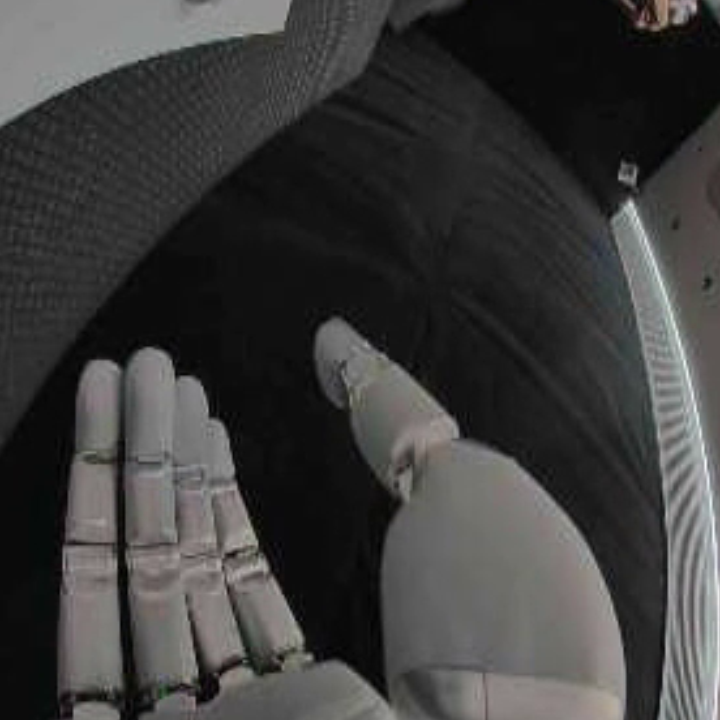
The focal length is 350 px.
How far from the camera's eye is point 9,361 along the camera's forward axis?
0.160 metres

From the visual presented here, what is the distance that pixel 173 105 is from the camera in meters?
0.237

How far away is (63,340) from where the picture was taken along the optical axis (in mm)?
221

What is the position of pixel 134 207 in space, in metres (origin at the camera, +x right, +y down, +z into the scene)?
(-0.180, -0.112, 0.251)

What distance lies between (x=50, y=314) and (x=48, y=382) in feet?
0.181

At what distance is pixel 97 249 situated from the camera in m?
0.224

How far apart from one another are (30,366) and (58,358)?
3.7 centimetres

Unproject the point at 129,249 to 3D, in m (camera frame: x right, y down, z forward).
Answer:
(-0.198, -0.089, 0.270)

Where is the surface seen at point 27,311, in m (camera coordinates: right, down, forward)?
(-0.213, -0.040, 0.167)

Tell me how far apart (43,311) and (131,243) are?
0.102 metres

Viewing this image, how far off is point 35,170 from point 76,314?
0.120 metres

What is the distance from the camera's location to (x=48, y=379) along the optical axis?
0.215m

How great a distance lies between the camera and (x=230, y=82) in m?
0.299

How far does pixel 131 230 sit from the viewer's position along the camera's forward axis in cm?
26.2

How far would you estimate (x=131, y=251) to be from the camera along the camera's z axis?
0.276 meters

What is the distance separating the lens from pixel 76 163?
16.6 cm
